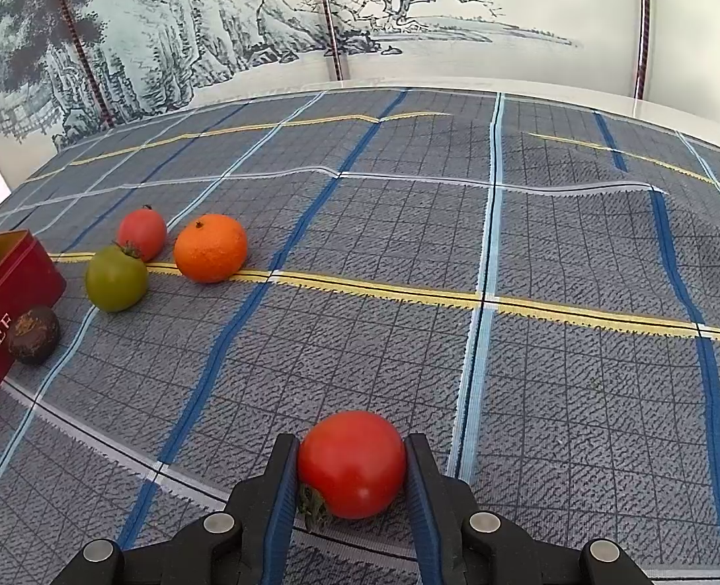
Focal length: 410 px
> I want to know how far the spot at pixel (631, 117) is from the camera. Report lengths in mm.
~343 mm
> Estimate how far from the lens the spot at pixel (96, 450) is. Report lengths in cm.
~13.6 cm
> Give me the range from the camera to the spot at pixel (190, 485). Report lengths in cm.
~12.3 cm
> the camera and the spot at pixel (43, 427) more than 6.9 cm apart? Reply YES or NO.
YES
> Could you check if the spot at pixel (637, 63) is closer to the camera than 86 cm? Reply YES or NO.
YES
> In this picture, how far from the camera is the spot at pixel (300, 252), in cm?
~21.2 cm
